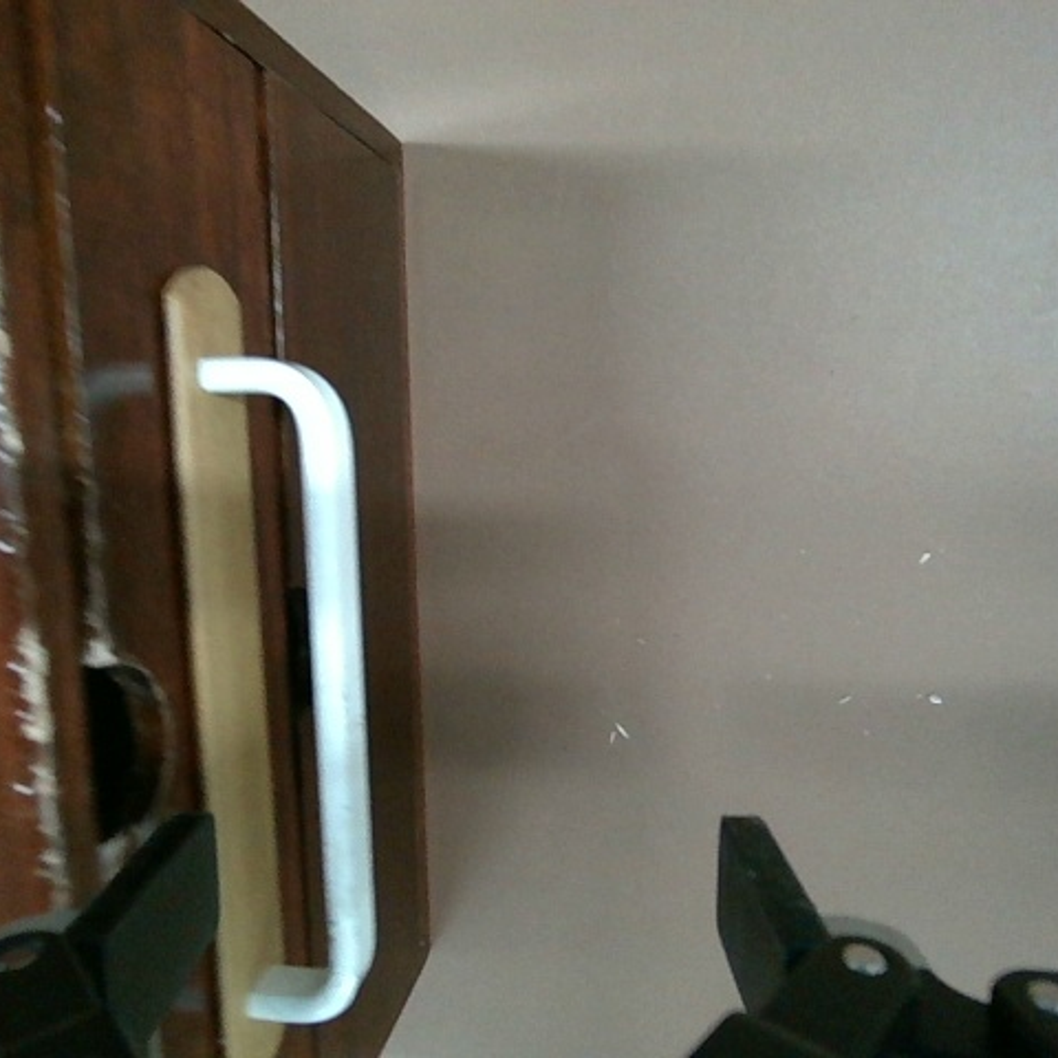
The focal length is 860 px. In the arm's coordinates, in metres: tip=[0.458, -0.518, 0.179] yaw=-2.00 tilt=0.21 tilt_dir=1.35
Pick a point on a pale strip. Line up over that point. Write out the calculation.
Pale strip: at (219, 664)
Spot straight below the gripper: (587, 633)
Offset right in the image: about -0.067 m
Offset up in the image: about 0.029 m (measured parallel to the ground, though from here the point appears below the landing spot)
Image right, in the arm's axes = (cos(yaw), sin(yaw)) = (cos(-2.00), sin(-2.00)) = (-0.416, -0.909)
Image up, in the arm's axes = (-sin(yaw), cos(yaw)) = (0.909, -0.416)
Move = offset right * image right + offset up * image up = -0.067 * (-0.416, -0.909) + 0.029 * (0.909, -0.416) = (0.054, 0.049) m
Goal = tip + move = (0.458, -0.518) + (0.054, 0.049) = (0.512, -0.469) m
Length of the move = sqrt(0.054^2 + 0.049^2) = 0.073 m
Lined up to begin with (within 0.02 m)? 0.073 >= 0.02, so no
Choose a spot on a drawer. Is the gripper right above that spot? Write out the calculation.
Drawer: at (338, 333)
Spot straight below the gripper: (587, 633)
Offset right in the image: about -0.068 m
Offset up in the image: about 0.113 m
Image right, in the arm's axes = (cos(yaw), sin(yaw)) = (cos(-2.00), sin(-2.00)) = (-0.416, -0.909)
Image up, in the arm's axes = (-sin(yaw), cos(yaw)) = (0.909, -0.416)
Move = offset right * image right + offset up * image up = -0.068 * (-0.416, -0.909) + 0.113 * (0.909, -0.416) = (0.131, 0.015) m
Goal = tip + move = (0.458, -0.518) + (0.131, 0.015) = (0.589, -0.503) m
Length of the move = sqrt(0.131^2 + 0.015^2) = 0.132 m
Lined up (within 0.02 m)? 0.132 >= 0.02, so no
